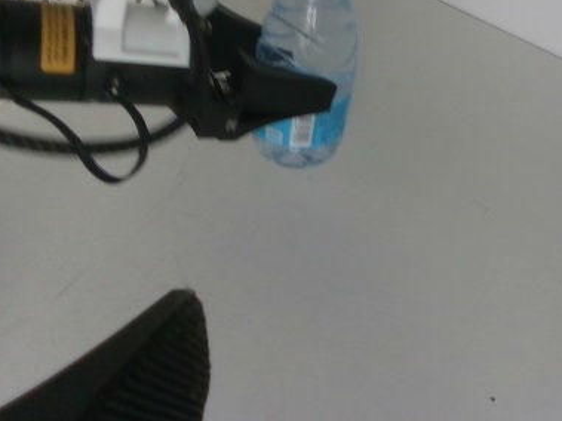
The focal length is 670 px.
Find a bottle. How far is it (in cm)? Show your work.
Location: (307, 43)
Edges: (257, 47), (356, 51)
Size in the image = √((356 − 257)² + (51 − 47)²) = 99 px
True size ≈ 6.3 cm
Depth = focal length × true size / size in the image = 670 × 6.3 / 99 = 42.6 cm
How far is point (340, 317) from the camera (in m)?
0.473
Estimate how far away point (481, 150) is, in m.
0.587
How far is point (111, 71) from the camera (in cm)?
35.2
